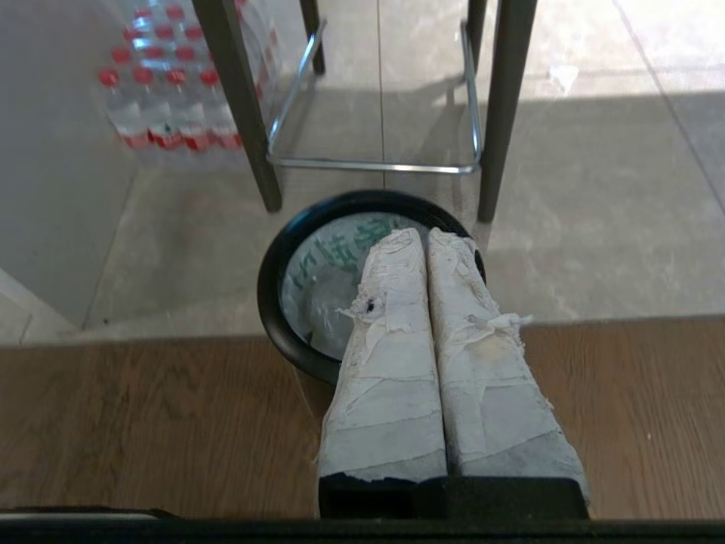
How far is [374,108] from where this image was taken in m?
1.089

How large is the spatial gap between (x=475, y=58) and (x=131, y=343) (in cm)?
91.1

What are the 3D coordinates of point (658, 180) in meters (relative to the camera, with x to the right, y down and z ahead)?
(0.570, -0.175, 0.916)

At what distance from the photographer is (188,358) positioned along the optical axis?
0.794 m

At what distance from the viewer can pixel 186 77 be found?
86.0cm

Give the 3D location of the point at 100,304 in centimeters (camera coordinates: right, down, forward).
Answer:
(-45.3, 5.6, 85.8)

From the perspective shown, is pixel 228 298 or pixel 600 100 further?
pixel 600 100

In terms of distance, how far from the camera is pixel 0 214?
0.673 meters

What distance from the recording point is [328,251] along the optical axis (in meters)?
0.525

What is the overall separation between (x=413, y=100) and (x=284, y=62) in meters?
0.335

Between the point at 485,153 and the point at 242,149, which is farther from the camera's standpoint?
the point at 242,149

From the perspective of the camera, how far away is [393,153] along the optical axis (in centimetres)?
100.8

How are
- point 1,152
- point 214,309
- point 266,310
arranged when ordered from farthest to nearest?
point 214,309, point 1,152, point 266,310

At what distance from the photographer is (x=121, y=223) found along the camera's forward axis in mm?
951

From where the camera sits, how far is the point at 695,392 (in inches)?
27.71

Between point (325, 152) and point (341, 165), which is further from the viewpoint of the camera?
point (325, 152)

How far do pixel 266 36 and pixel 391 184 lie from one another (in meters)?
0.451

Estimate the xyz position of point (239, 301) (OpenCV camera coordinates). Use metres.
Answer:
(-0.210, 0.050, 0.842)

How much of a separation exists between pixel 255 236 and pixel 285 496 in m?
0.457

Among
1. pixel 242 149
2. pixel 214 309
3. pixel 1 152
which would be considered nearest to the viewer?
pixel 1 152

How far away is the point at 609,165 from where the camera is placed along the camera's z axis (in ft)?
3.106

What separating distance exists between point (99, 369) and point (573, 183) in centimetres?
90.0

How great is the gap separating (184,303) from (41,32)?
1.533 ft
